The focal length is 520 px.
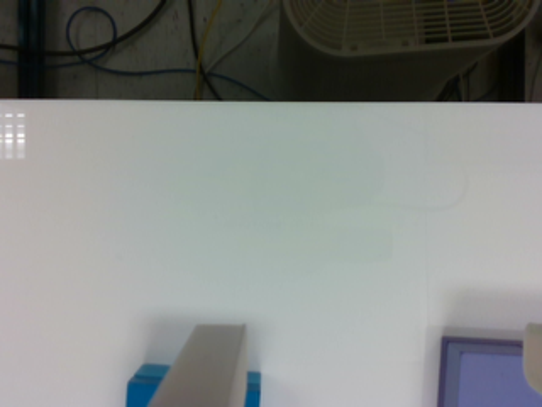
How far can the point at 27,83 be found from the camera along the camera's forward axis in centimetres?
115.8

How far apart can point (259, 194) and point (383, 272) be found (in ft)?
0.271

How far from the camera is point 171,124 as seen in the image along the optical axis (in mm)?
293

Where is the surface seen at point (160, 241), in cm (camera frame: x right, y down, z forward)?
(-6.3, 2.2, 29.3)

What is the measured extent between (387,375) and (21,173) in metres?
0.234

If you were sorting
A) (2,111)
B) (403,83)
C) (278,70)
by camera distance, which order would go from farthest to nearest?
1. (278,70)
2. (403,83)
3. (2,111)

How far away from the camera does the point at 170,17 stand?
1.167 m

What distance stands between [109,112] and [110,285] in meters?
0.097

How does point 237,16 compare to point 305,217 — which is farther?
point 237,16

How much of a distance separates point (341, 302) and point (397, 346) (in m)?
0.040

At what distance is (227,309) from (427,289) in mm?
113

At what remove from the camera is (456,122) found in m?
0.293

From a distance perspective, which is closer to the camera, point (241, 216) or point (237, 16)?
point (241, 216)

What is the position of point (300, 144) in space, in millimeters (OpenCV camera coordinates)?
(16, -32, 293)

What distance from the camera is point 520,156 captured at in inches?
11.56

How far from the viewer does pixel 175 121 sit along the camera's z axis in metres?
0.293

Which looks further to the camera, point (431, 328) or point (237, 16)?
point (237, 16)

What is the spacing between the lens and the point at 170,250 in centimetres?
29.3

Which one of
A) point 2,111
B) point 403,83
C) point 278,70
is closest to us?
point 2,111

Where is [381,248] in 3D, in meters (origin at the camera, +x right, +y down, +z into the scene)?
(0.062, 0.026, 0.294)

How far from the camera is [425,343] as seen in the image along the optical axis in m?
0.294

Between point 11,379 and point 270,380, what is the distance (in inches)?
5.71

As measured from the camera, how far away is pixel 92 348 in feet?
0.962
